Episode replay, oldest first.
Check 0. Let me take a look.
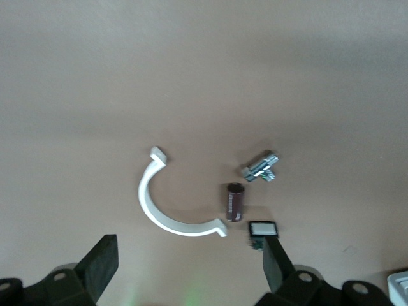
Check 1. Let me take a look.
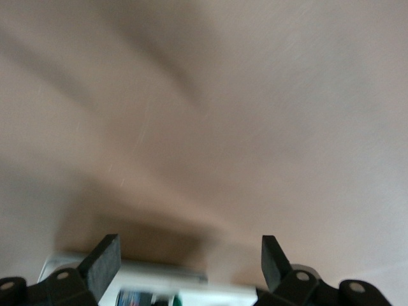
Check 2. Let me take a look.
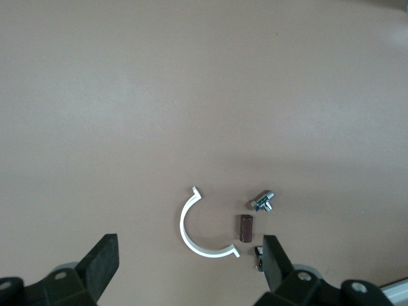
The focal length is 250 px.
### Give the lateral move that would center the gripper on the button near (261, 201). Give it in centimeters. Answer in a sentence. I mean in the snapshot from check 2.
The side-to-side move that centers the gripper on the button near (261, 201) is 14.1 cm to the right.

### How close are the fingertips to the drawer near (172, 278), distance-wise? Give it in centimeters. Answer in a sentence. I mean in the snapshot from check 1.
From the end effector fingertips to the drawer near (172, 278) it is 33.7 cm.

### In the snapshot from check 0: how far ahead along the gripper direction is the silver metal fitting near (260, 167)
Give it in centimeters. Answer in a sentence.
Along where the gripper points, the separation between its tips and the silver metal fitting near (260, 167) is 21.9 cm.

